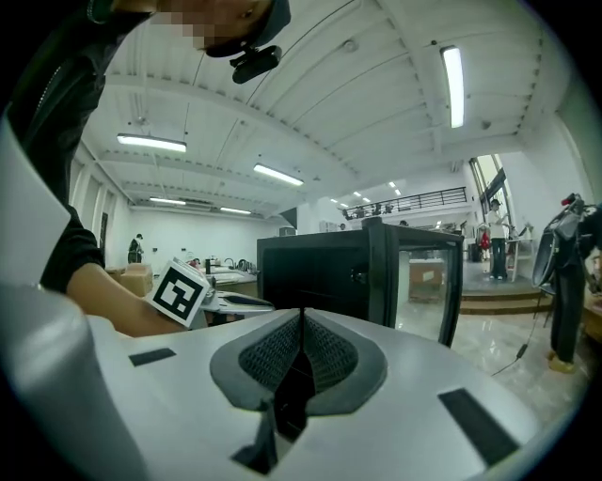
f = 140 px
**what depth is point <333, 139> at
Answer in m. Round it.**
2.12 m

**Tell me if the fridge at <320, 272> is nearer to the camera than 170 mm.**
no

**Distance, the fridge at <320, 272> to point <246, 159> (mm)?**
3029 mm

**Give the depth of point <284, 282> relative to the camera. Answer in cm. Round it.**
46 cm

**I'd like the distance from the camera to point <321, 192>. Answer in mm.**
4208 mm

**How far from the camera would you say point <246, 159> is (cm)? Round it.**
258 cm

